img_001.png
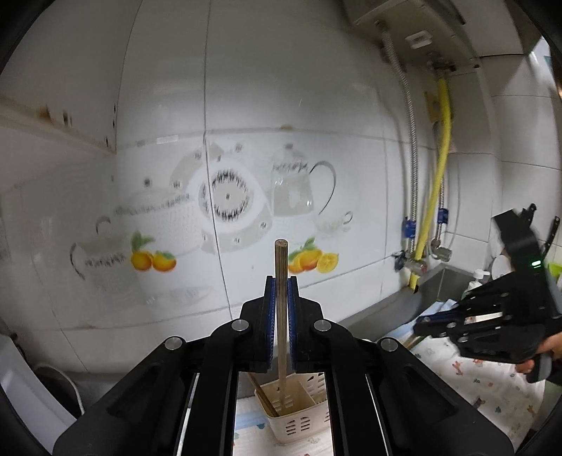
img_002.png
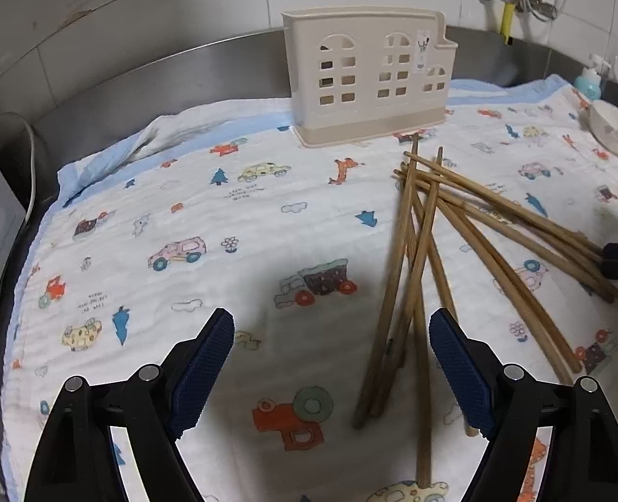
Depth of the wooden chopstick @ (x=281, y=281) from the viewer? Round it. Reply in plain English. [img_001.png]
Roughly 11 centimetres from the viewpoint.
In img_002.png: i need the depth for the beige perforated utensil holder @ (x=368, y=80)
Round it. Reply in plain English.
That's 25 centimetres.
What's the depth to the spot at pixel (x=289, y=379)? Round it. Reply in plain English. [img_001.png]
25 centimetres.
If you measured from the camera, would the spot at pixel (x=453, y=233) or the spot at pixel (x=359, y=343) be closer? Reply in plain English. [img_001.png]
The spot at pixel (x=359, y=343), by the look of it.
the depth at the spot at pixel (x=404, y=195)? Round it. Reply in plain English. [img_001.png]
I'd say 42 centimetres.
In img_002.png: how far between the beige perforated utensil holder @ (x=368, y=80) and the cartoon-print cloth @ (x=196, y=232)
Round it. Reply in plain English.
My estimate is 21 centimetres.
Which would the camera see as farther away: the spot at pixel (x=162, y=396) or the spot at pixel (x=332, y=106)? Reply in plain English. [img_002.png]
Looks like the spot at pixel (x=332, y=106).
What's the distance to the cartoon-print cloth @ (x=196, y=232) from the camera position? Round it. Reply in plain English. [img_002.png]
Looks like 23 centimetres.
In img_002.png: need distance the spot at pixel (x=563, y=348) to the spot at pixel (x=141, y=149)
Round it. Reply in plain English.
Approximately 48 centimetres.
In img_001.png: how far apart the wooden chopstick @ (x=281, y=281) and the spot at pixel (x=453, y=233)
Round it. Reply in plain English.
Approximately 67 centimetres.
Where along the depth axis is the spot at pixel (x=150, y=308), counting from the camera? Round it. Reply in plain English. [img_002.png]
About 19 centimetres from the camera.
